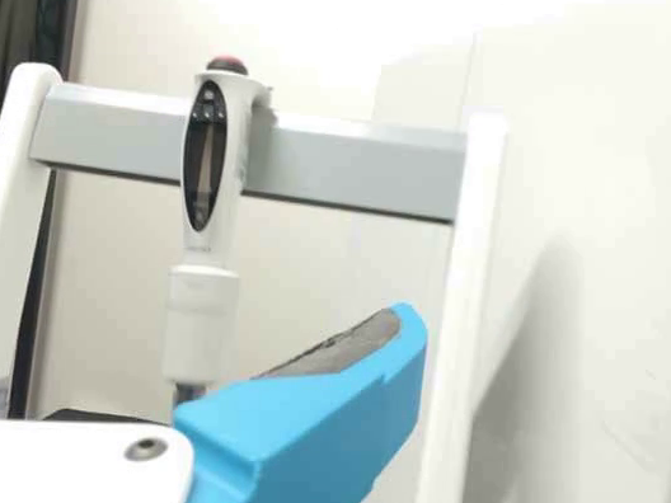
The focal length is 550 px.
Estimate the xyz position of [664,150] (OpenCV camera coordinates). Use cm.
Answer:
(16.1, -5.0, 27.7)

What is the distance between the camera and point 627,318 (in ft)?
0.93

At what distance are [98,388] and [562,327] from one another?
113.2 centimetres

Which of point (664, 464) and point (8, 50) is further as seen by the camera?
point (8, 50)

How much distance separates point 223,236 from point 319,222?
0.83m

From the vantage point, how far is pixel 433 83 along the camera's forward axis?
0.47 metres

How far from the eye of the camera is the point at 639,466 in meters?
0.27

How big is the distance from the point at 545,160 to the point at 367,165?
0.12 m

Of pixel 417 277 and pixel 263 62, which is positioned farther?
pixel 263 62

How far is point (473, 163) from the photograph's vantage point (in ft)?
0.96

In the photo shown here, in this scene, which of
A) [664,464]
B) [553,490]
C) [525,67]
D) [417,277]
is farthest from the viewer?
[417,277]

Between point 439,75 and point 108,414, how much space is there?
3.486 ft

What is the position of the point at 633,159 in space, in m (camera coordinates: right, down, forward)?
(0.154, -0.048, 0.291)

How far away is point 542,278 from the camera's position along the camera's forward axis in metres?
0.34

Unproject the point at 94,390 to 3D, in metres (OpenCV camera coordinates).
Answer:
(-0.527, 0.305, 1.214)

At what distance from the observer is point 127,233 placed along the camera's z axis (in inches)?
46.74

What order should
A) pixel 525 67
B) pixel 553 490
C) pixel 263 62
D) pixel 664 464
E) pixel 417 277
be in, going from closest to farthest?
pixel 664 464 → pixel 553 490 → pixel 525 67 → pixel 417 277 → pixel 263 62

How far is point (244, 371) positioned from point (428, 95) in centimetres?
82.4

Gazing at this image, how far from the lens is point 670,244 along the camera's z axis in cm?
26.9

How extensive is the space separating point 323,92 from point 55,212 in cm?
64.2

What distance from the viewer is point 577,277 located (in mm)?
314

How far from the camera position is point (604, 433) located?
289 mm

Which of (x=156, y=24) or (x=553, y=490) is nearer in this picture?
(x=553, y=490)
